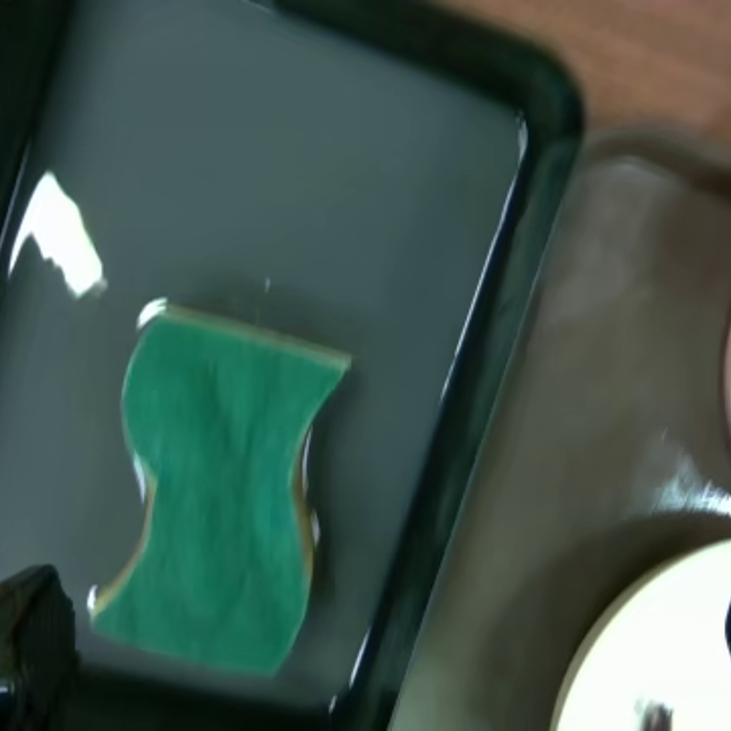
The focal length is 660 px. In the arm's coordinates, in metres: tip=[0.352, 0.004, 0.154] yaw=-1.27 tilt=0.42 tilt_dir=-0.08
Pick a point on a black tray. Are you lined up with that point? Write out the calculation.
Black tray: pixel (307, 151)
Where the gripper would land: (329, 424)
Offset right in the image ≈ -0.009 m
Offset up in the image ≈ 0.102 m
Image right, in the arm's axes = (cos(yaw), sin(yaw)) = (cos(-1.27), sin(-1.27)) = (0.296, -0.955)
Image up, in the arm's axes = (-sin(yaw), cos(yaw)) = (0.955, 0.296)
Move = offset right * image right + offset up * image up = -0.009 * (0.296, -0.955) + 0.102 * (0.955, 0.296) = (0.095, 0.039) m
New position = tip + move = (0.352, 0.004) + (0.095, 0.039) = (0.447, 0.043) m
Distance to move = sqrt(0.095^2 + 0.039^2) = 0.103 m
Lined up (within 0.02 m)? 0.103 >= 0.02, so no
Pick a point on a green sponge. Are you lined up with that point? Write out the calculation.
Green sponge: pixel (230, 384)
Where the gripper would land: (329, 424)
Offset right in the image ≈ -0.035 m
Offset up in the image ≈ 0.018 m
Image right, in the arm's axes = (cos(yaw), sin(yaw)) = (cos(-1.27), sin(-1.27)) = (0.296, -0.955)
Image up, in the arm's axes = (-sin(yaw), cos(yaw)) = (0.955, 0.296)
Move = offset right * image right + offset up * image up = -0.035 * (0.296, -0.955) + 0.018 * (0.955, 0.296) = (0.007, 0.039) m
New position = tip + move = (0.352, 0.004) + (0.007, 0.039) = (0.359, 0.043) m
Distance to move = sqrt(0.007^2 + 0.039^2) = 0.040 m
Lined up (within 0.02 m)? 0.040 >= 0.02, so no
